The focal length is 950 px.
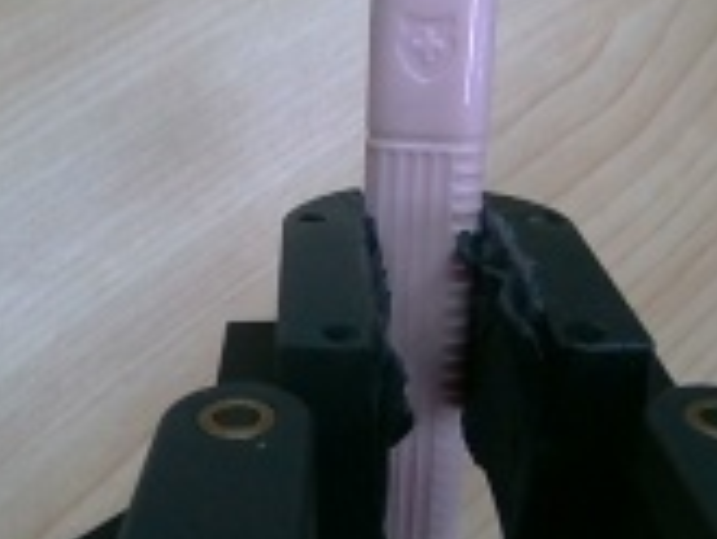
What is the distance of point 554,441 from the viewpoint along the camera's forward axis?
0.080m

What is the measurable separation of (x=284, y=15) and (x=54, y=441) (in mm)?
96

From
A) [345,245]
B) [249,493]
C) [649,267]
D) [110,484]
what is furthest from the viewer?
[649,267]

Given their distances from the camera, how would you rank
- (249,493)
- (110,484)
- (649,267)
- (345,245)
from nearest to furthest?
(249,493) < (345,245) < (110,484) < (649,267)

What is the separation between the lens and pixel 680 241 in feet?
0.683

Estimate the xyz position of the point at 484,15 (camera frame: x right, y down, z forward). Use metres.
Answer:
(0.012, -0.025, 0.092)

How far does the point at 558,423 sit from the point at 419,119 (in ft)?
0.109

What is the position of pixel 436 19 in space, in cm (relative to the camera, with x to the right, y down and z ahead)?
(0.7, -2.4, 9.1)

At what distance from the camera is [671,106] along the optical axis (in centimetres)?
21.4

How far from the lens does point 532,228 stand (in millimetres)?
96

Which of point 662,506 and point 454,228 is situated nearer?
point 662,506

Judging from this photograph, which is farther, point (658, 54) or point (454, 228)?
point (658, 54)

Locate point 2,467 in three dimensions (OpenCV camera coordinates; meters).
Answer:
(-0.063, 0.035, 0.165)

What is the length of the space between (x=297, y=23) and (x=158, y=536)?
0.493ft

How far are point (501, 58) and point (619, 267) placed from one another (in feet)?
0.169

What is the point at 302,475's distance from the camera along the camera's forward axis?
68 mm

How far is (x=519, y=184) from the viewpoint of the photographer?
201 mm

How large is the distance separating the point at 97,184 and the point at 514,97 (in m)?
0.090

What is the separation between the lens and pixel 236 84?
0.189 meters

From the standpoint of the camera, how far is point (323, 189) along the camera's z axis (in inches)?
7.48

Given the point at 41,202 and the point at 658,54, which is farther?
the point at 658,54

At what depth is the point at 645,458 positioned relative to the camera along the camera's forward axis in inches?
2.98
